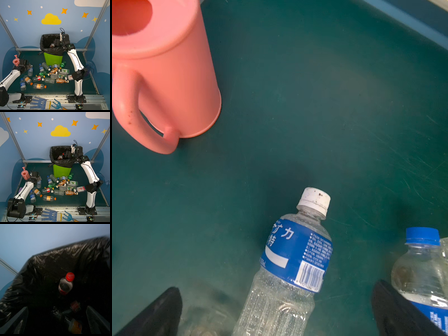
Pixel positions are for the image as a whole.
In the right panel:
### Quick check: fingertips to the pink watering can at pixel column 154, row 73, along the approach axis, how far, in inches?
3.8in

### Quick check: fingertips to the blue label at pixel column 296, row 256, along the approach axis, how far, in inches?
2.3in

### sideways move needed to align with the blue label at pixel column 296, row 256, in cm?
right by 2.1cm

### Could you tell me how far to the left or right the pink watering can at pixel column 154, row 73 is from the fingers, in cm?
left by 8.6cm

